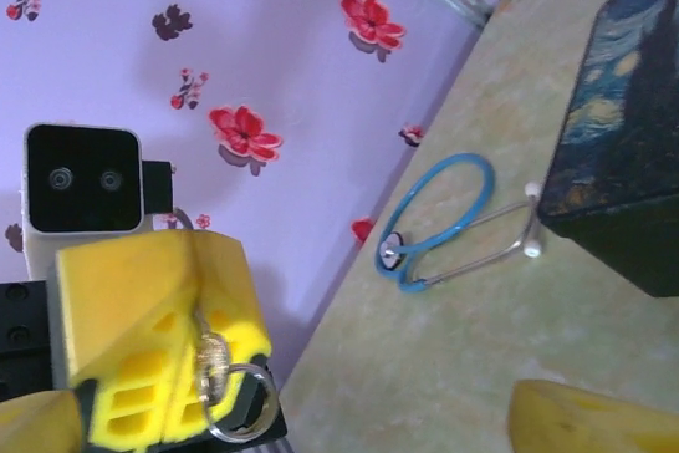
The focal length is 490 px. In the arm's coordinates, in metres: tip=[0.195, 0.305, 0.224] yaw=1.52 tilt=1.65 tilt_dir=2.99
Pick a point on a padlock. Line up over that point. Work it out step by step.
Padlock: at (214, 359)
Where the gripper would land: below the picture
Gap right in the picture ≈ -0.004 m
Gap up in the picture ≈ 0.009 m
Picture right, in the arm's axes = (cos(yaw), sin(yaw)) = (cos(1.52), sin(1.52)) = (0.051, 0.999)
Picture up, in the arm's axes = (-sin(yaw), cos(yaw)) = (-0.999, 0.051)
Move = gap right × picture right + gap up × picture up = -0.004 × (0.051, 0.999) + 0.009 × (-0.999, 0.051) = (-0.009, -0.004) m
New position = tip + move = (0.195, 0.305) + (-0.009, -0.004) = (0.186, 0.301) m
Distance to move = √((-0.009)² + (-0.004)²) = 0.010 m
Lined up before moving (within 0.02 m)? 0.010 < 0.02, so yes
